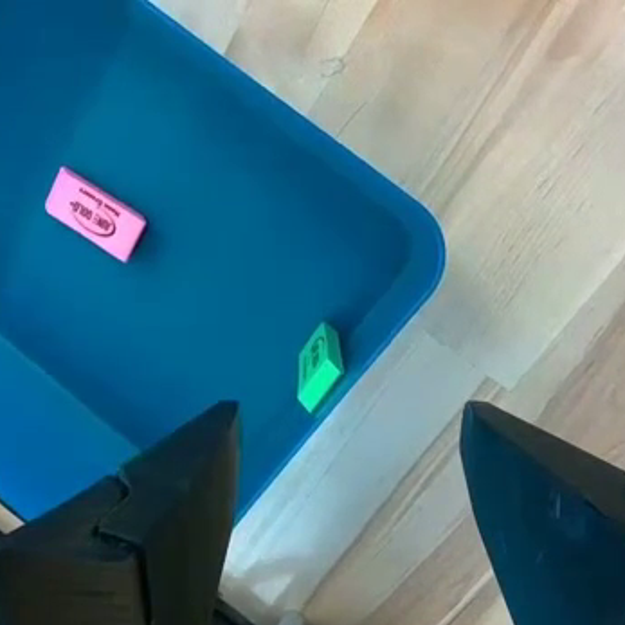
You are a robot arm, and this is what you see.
In this photo, which way should my eyes move to go from the pink eraser at (x=101, y=218) to the green eraser at (x=323, y=366), left or right? Answer: right
If a detector's box slid from the pink eraser at (x=101, y=218) onto the green eraser at (x=323, y=366) by mistake, did it slide left or right? Answer: right
Sweeping upward from the bottom border of the picture, would the green eraser at (x=323, y=366) be reached after the pink eraser at (x=101, y=218)? Answer: no
